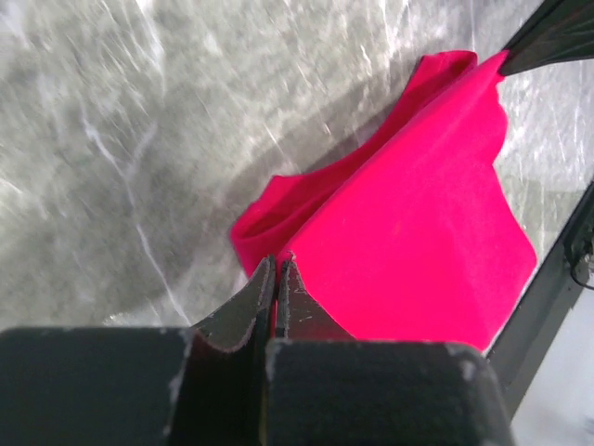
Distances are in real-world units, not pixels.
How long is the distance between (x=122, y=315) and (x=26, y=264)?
45 millimetres

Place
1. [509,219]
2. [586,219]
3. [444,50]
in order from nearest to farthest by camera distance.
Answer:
[444,50] → [509,219] → [586,219]

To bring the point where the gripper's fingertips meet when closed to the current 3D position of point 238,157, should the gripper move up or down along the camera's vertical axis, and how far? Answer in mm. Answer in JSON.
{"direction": "up", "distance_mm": 54}

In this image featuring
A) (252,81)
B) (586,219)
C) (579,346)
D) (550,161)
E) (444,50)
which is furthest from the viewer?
(579,346)

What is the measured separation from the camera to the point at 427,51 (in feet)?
0.874

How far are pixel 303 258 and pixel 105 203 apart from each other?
95 millimetres

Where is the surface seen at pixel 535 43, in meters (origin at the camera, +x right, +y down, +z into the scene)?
(0.150, -0.114, 0.226)

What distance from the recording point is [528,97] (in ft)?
1.186

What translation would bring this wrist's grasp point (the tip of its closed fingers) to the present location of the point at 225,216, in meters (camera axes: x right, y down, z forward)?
(-0.031, -0.022, 0.043)

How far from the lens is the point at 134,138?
0.162m

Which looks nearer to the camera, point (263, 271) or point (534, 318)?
point (263, 271)

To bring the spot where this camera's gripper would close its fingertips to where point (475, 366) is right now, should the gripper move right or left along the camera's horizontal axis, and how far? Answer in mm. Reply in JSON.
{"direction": "right", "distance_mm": 22}

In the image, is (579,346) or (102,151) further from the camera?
(579,346)

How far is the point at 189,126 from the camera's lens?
17.6cm

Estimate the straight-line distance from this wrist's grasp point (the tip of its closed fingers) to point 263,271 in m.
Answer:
0.024

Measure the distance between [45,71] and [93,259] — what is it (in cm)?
7.8

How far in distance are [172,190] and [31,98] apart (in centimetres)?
6.5

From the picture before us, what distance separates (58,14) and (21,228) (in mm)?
85

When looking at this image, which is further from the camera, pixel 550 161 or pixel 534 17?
pixel 550 161

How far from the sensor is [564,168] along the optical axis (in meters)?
0.435

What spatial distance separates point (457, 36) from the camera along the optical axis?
0.932ft

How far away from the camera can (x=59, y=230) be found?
15.1 centimetres

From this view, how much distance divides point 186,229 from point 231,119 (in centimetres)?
6.1

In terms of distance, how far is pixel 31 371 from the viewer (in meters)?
0.031

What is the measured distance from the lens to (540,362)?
1.522 ft

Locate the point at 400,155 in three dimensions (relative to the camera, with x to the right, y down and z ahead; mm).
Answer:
(60, -40, 209)

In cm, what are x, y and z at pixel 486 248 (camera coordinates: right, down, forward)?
(15.7, 1.9, 29.6)
